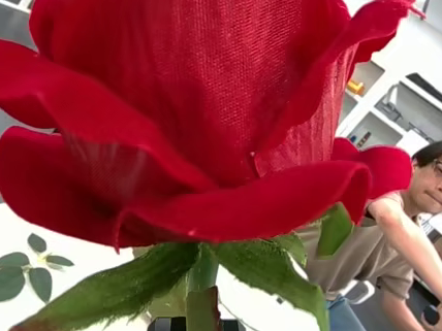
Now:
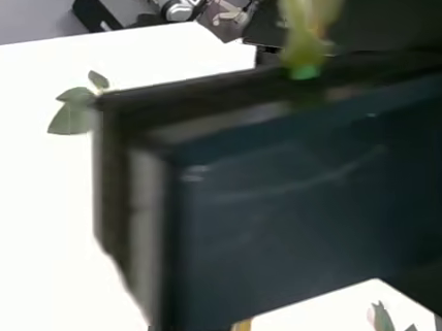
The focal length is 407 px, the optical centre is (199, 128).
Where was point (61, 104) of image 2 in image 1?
out of view
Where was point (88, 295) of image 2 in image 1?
out of view
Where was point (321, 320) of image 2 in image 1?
out of view
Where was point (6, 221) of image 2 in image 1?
out of view
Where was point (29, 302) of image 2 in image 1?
out of view
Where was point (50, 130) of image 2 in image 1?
out of view
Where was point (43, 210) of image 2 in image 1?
out of view
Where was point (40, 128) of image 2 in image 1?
out of view
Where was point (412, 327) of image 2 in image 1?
out of view
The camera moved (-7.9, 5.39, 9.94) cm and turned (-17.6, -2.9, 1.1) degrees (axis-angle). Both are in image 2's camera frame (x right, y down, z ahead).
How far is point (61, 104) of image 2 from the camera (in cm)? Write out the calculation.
In image 1: out of view, so can't triangulate
Depth by eye ~ 50.3 cm
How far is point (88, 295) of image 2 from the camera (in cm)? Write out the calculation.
In image 1: out of view, so can't triangulate
Depth by eye ~ 35.1 cm
